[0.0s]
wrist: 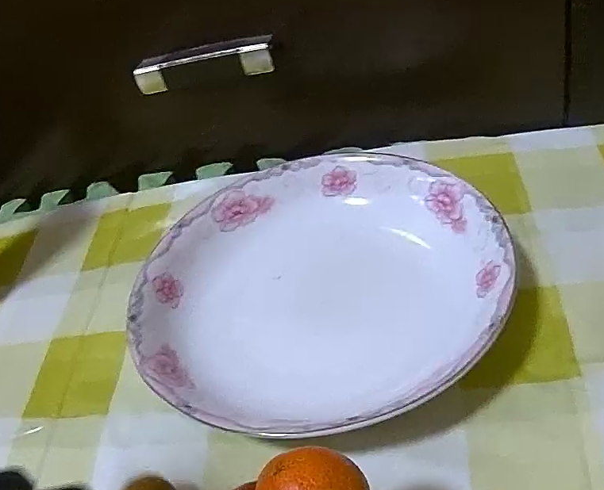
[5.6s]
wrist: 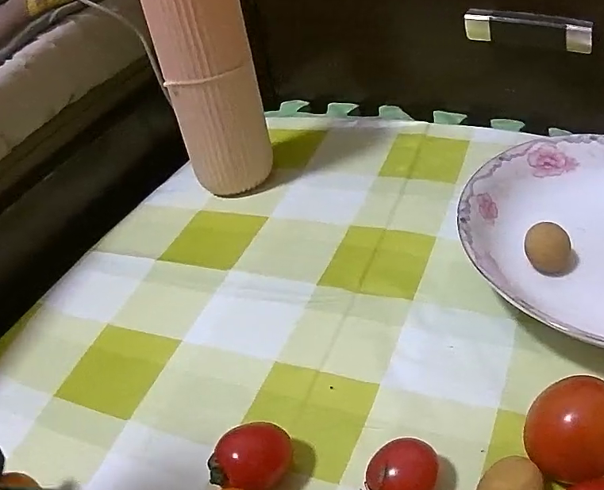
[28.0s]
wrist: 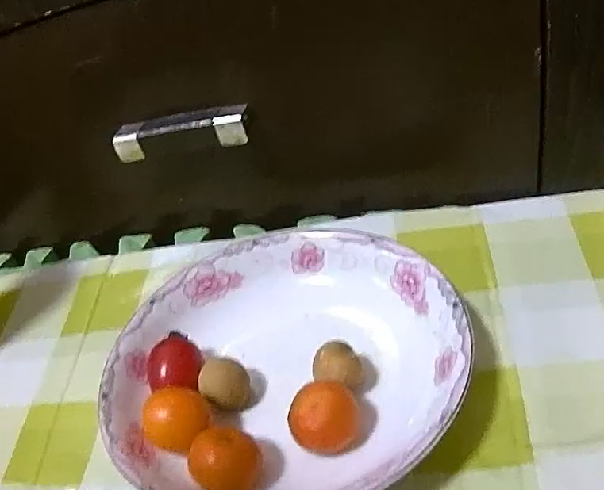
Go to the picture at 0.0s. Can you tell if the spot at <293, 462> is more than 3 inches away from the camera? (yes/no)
yes

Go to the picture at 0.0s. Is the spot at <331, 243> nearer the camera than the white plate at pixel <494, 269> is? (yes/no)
no

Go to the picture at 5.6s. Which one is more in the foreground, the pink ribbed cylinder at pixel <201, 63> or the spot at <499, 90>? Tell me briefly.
The nearer one is the pink ribbed cylinder at pixel <201, 63>.

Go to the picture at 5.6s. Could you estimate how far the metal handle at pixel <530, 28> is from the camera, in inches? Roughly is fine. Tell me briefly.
15 inches from the camera.

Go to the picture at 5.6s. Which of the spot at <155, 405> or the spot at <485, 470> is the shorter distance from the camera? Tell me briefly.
It looks like the spot at <485, 470> is nearer.

